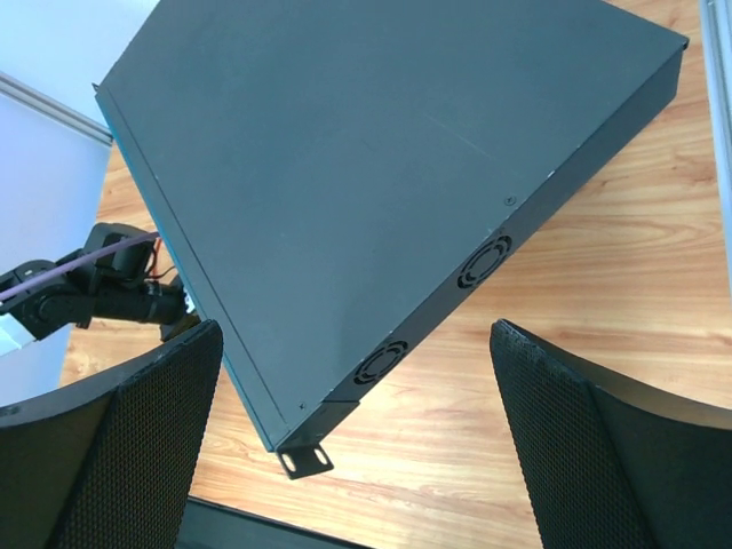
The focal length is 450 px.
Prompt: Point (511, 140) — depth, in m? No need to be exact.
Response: approx. 0.22 metres

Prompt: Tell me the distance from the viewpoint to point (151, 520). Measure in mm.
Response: approx. 101 millimetres

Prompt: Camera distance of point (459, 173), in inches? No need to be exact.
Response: approx. 9 inches

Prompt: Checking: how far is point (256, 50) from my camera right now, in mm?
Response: approx. 344 millimetres

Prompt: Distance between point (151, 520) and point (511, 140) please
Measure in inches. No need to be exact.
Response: approx. 8 inches

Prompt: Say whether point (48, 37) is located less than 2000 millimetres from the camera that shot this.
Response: yes

